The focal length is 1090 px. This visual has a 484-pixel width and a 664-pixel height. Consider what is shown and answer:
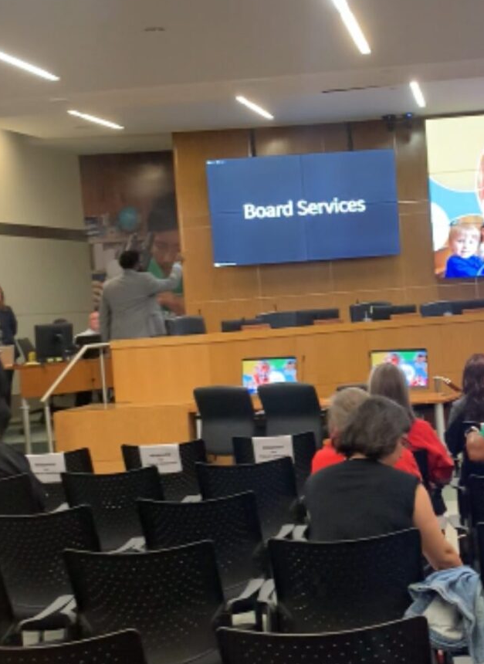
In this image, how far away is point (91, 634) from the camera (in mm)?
3674

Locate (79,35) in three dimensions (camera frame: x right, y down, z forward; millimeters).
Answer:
(-1118, -2032, 7450)

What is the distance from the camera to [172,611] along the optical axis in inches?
142

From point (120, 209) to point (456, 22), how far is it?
34.8 ft

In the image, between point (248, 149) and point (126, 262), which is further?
point (248, 149)

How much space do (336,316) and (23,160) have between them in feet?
21.4

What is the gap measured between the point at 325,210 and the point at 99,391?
447 cm

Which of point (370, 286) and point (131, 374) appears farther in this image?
point (370, 286)

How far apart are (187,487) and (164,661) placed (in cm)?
244

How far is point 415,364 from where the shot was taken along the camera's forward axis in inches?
352

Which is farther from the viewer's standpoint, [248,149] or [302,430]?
[248,149]

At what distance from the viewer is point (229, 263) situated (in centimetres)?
1489

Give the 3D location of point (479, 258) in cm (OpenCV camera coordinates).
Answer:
(324, -101, 1485)

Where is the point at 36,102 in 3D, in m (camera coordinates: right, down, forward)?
(-1.88, -2.11, 9.95)

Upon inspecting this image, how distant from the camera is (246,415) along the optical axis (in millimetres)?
8356

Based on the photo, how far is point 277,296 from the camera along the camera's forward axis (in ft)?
50.0

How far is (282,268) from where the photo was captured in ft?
49.9

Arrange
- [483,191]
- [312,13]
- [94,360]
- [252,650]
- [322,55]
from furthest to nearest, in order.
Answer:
[483,191]
[94,360]
[322,55]
[312,13]
[252,650]

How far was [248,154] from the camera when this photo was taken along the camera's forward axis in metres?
15.2

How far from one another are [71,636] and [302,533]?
1.42m

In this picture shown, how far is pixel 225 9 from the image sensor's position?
702 centimetres

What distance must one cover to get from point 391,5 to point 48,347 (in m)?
6.40

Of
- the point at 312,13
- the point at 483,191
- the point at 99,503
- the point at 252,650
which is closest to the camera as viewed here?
the point at 252,650
